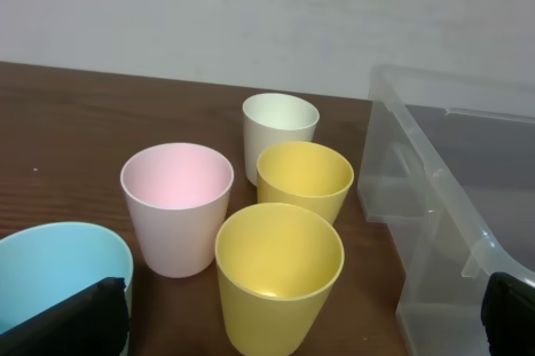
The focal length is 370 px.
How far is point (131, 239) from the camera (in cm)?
30.9
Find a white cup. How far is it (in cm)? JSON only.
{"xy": [281, 116], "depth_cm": 39.0}
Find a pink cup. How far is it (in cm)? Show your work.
Pixel: (176, 178)
Opposite edges: (176, 143), (176, 276)
Size in pixels = 276 - 143 = 133 px
Actual size ≈ 10.0 cm
Distance = focal length · actual size / size in pixels = 370 · 10.0 / 133 = 27.8 cm
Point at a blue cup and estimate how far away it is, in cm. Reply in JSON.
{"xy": [52, 259], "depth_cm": 20.8}
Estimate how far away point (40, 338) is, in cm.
6.5
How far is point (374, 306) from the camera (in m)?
0.292
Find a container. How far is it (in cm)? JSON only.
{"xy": [510, 172], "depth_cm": 44.5}
